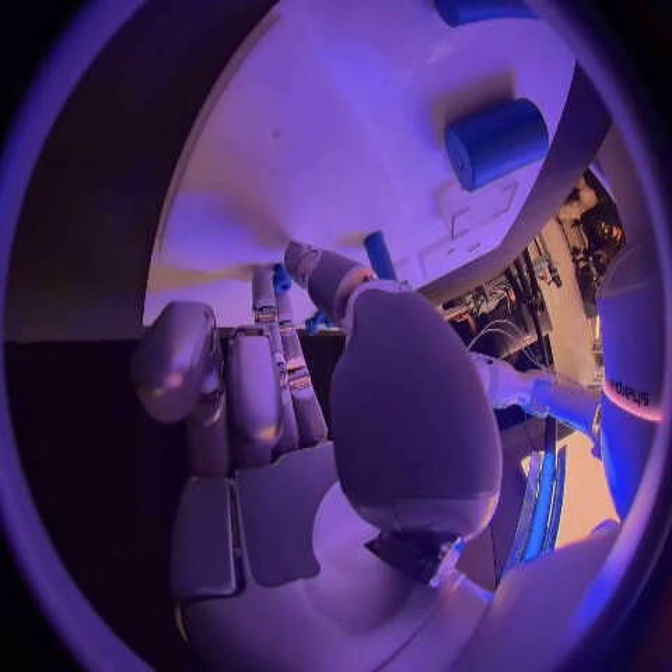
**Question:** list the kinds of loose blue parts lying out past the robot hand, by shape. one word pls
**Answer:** Cylinders

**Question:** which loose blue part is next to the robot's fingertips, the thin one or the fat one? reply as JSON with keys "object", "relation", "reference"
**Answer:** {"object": "thin blue part", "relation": "next to", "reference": "robot fingertips"}

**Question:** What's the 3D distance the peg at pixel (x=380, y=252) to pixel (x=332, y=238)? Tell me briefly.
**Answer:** Around 3.8 cm, point to point.

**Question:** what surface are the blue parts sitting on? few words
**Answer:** a smooth white tabletop

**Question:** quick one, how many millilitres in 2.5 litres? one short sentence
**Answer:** 2.5 litres is 2500 millilitres.

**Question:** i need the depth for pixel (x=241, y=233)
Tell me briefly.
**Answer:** About 9.8 cm.

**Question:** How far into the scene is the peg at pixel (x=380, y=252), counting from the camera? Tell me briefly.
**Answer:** About 12.6 cm.

